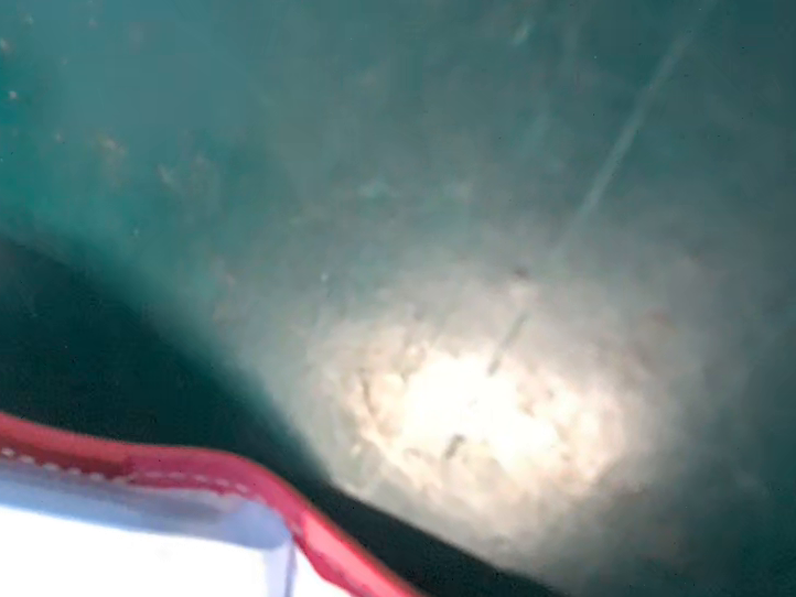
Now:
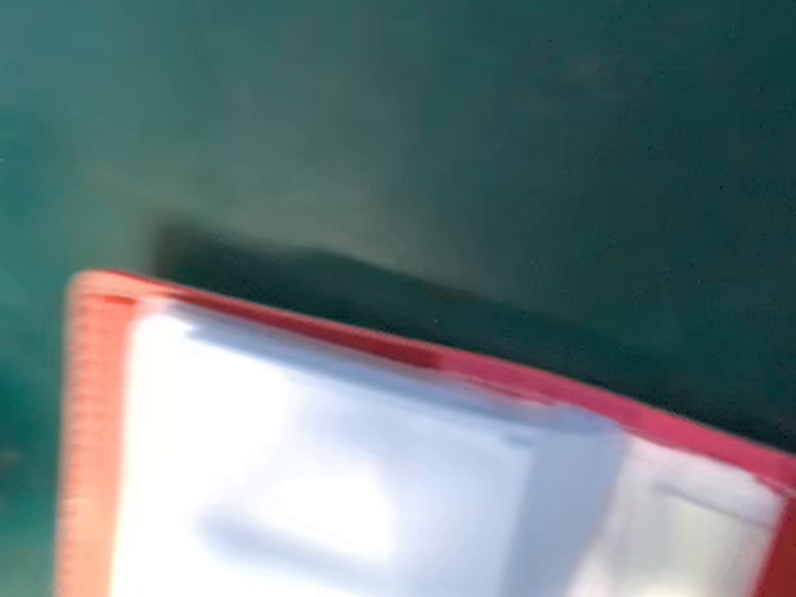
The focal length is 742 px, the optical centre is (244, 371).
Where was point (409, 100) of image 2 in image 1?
[588, 3]
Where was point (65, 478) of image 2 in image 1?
hidden
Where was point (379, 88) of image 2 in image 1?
out of view
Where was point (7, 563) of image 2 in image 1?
out of view
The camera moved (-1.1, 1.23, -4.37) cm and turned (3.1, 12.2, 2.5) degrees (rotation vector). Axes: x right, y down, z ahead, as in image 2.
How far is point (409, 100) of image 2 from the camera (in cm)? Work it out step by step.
Same point in image 1: (588, 3)
Lens distortion: small, but non-square pixels can throw off triangulation
Depth by eye ≈ 10.3 cm
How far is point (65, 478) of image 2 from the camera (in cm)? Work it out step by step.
Same point in image 1: hidden, so can't triangulate
Depth by eye ≈ 15.2 cm
